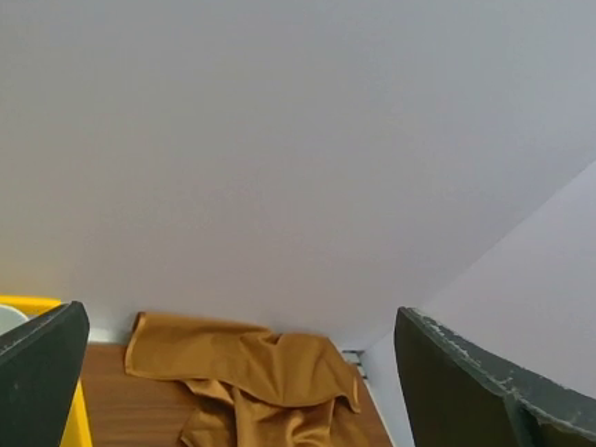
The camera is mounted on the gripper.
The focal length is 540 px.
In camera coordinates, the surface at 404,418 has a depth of 1011 millimetres.
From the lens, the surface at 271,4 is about 488 millimetres away.
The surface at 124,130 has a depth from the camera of 527 millimetres.
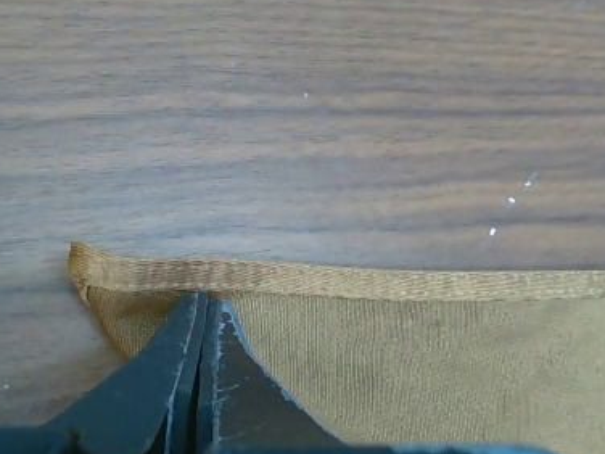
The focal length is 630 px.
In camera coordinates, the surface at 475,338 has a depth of 180 millimetres.
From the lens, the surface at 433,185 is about 186 millimetres away.
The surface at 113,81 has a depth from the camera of 158 millimetres.
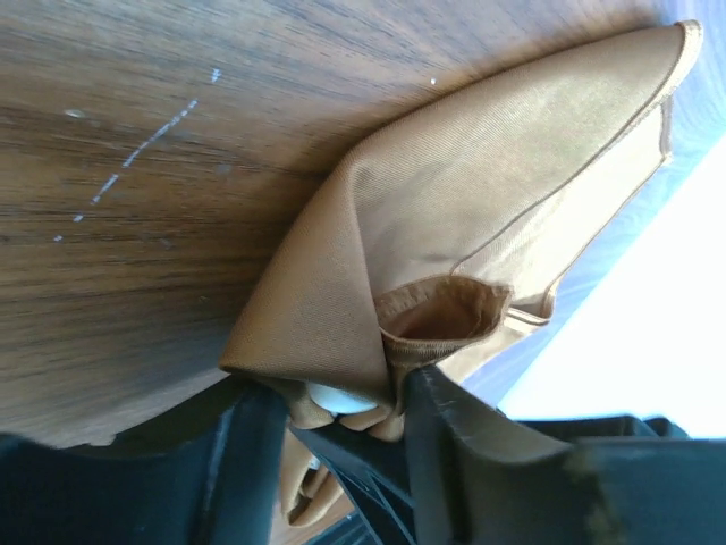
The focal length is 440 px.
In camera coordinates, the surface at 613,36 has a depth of 161 millimetres.
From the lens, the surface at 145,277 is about 102 millimetres away.
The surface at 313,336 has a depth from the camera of 107 millimetres.
